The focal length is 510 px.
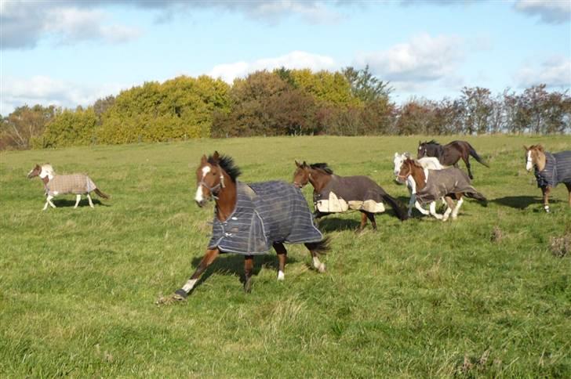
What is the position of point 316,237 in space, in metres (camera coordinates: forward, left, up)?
(9.30, -0.56, -0.88)

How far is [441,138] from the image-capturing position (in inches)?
1692

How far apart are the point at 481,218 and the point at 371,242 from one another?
4.05m

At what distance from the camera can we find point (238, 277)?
9266 mm

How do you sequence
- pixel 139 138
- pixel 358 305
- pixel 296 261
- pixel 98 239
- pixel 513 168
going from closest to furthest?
pixel 358 305 → pixel 296 261 → pixel 98 239 → pixel 513 168 → pixel 139 138

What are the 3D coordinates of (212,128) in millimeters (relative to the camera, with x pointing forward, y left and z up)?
(68875, 9867, 8284)

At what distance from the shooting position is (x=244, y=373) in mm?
5402

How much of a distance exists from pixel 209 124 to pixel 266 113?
7.70 m

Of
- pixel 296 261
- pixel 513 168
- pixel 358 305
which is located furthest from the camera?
pixel 513 168

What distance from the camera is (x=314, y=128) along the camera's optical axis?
69938mm

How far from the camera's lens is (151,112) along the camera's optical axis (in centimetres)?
7112

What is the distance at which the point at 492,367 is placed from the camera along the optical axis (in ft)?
17.3

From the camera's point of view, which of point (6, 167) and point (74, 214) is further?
point (6, 167)

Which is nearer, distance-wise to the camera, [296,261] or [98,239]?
[296,261]

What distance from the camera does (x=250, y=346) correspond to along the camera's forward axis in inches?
242

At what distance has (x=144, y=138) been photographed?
64.2 metres

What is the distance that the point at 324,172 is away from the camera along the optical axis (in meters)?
12.5

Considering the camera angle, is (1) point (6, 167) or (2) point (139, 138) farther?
(2) point (139, 138)

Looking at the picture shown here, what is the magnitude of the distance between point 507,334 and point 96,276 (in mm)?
6744

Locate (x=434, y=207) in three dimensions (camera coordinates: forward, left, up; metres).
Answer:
(13.91, -4.04, -0.48)

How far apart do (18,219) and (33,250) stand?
4511 millimetres

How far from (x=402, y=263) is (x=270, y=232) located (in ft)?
8.64

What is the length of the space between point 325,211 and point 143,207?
8694 millimetres
